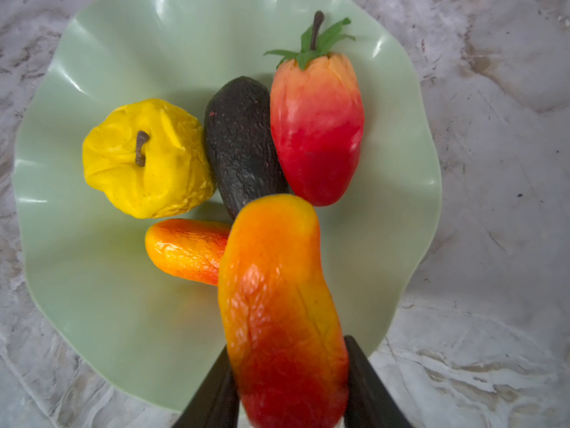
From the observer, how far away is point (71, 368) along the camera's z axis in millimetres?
199

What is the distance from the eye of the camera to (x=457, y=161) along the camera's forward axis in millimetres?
167

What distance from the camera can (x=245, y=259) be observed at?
0.074 meters

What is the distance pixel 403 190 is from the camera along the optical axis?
0.391 feet

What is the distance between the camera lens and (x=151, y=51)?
0.149 meters

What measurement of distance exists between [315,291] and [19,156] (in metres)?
0.171

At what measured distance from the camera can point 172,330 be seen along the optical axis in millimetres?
146

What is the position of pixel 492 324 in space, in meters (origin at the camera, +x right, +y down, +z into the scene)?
(0.142, 0.071, 0.161)

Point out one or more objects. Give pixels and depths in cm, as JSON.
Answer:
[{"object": "blackish oval fruit", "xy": [242, 144], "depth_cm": 13.5}, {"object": "red strawberry", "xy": [316, 126], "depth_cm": 10.9}, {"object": "yellow apple", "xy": [146, 159], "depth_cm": 12.5}, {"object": "small red-orange fruit", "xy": [186, 250], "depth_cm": 14.5}]

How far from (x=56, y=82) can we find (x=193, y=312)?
152 mm

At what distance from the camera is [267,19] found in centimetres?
13.4

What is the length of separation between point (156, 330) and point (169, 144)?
10.1cm

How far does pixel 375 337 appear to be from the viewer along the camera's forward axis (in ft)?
0.370

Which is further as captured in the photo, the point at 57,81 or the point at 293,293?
the point at 57,81

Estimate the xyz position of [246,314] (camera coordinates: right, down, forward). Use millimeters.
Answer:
(-11, 28, 71)

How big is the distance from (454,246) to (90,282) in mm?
235

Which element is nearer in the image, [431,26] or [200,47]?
[200,47]

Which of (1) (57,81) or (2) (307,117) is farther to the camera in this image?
(1) (57,81)
